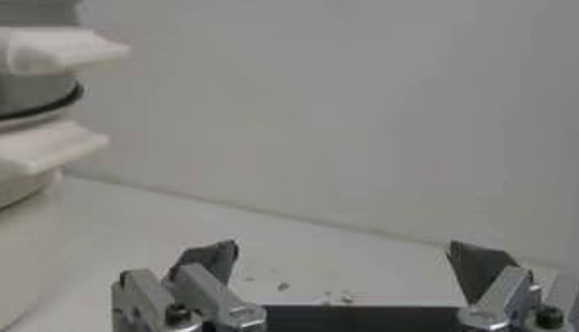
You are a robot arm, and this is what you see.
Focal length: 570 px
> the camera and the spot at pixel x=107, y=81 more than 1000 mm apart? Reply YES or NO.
NO
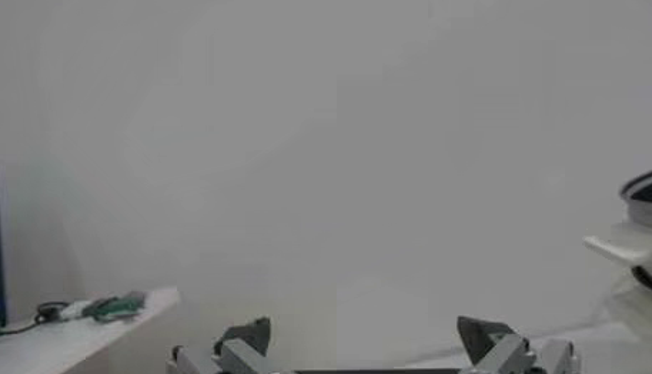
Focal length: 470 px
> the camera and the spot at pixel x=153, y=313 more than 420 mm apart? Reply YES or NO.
YES
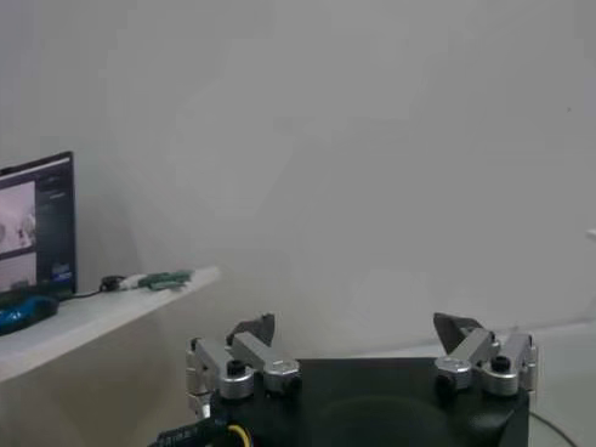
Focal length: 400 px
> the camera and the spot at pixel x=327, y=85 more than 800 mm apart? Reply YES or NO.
NO
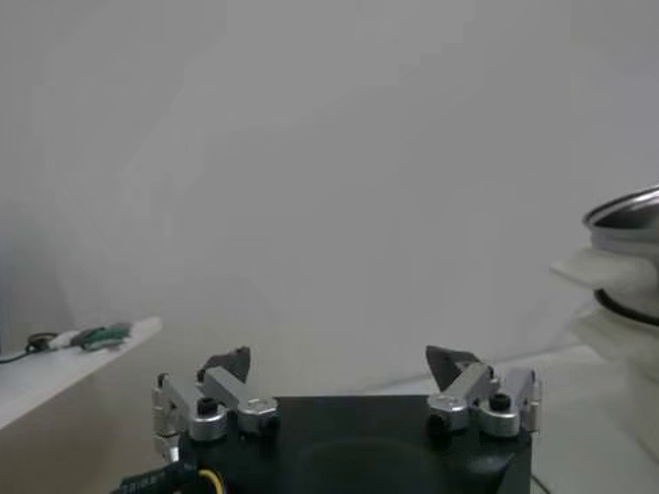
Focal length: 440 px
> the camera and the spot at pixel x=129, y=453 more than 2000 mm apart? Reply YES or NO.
NO
